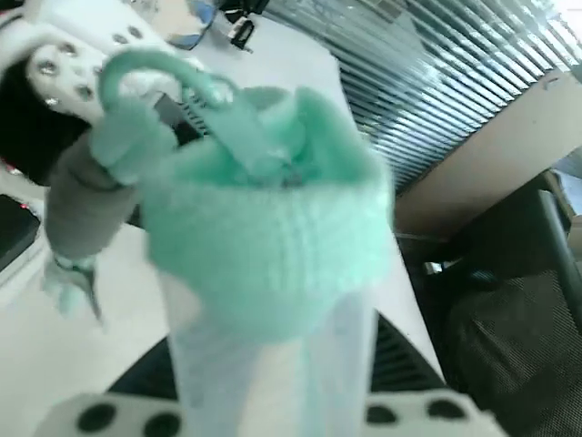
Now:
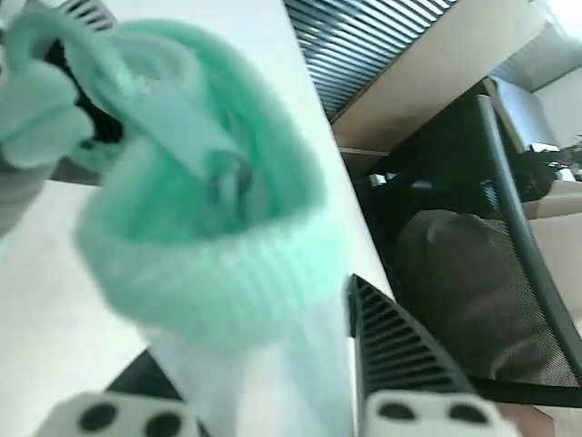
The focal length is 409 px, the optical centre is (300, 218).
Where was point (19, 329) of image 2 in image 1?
[119, 361]
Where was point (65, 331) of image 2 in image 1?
hidden
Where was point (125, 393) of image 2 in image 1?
on the gripper
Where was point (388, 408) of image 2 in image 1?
on the gripper
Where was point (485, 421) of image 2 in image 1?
on the gripper
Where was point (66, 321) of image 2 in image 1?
hidden
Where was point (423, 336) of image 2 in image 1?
on the gripper
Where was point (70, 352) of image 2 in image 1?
hidden
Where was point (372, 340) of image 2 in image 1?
on the gripper
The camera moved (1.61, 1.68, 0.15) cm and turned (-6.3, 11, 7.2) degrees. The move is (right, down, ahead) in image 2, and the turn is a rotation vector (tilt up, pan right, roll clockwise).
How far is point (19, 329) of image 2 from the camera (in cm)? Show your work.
Same point in image 1: (119, 361)
Lens distortion: small
Without the rotation = (119, 361) rotated by (6.3, -11, -7.2) degrees = (43, 352)
Shift in x = 43 - 19 = 24 px
Pixels from centre = 43 - 300 = -257 px
Depth = (focal length * move right - pixels from centre * move ahead) / shift = (409 * 1.61 - (-257) * 0.15) / 24 = (658.49 - (-38.55)) / 24 = 697.04 / 24 = 29.0 cm
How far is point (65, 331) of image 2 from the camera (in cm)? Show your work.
Same point in image 1: hidden, so can't triangulate
Depth by eye ≈ 30.4 cm
